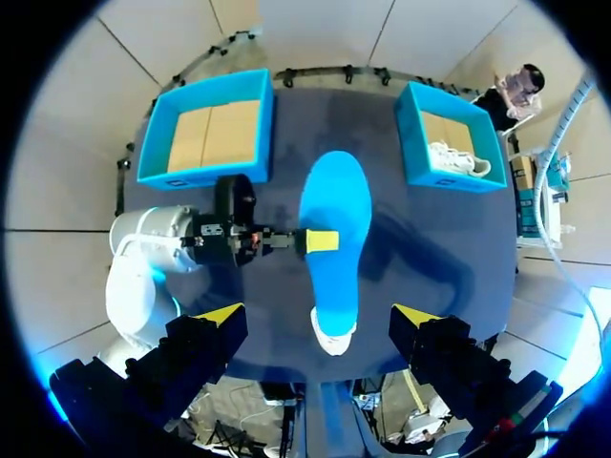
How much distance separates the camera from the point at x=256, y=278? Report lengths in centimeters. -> approx. 53.2 cm
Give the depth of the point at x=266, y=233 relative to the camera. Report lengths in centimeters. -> approx. 22.0 cm
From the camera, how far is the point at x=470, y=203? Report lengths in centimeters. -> approx. 57.7 cm
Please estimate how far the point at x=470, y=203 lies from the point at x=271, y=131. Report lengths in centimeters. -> approx. 72.2 cm
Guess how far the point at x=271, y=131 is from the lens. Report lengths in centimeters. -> approx. 53.2 cm
